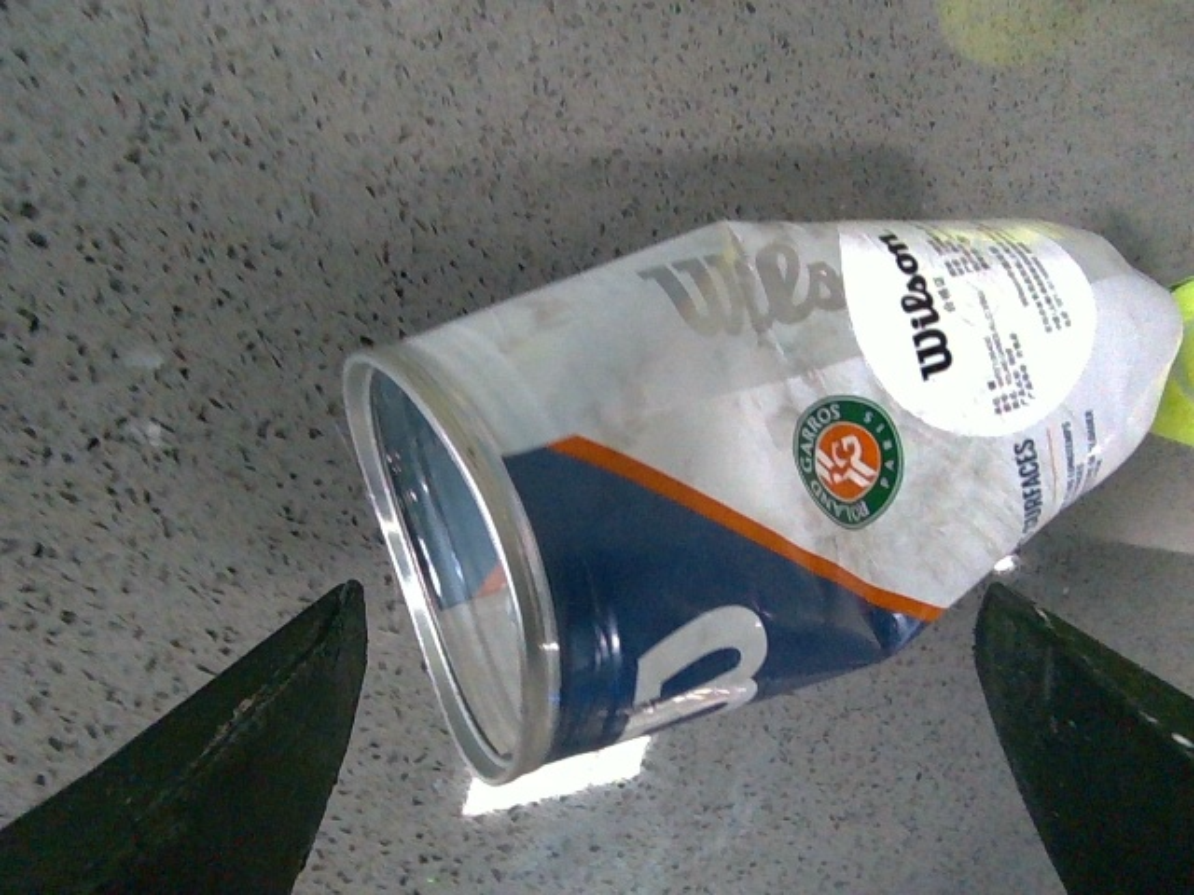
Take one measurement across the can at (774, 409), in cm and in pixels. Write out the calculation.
Physical span ≈ 9.1 cm
Edge pixels: (712, 225), (861, 667)
Apparent span = sqrt((861 - 712)^2 + (667 - 225)^2) = 466 px
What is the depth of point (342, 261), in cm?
15.5
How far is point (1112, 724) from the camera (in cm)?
7.6
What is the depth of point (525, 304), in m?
0.124
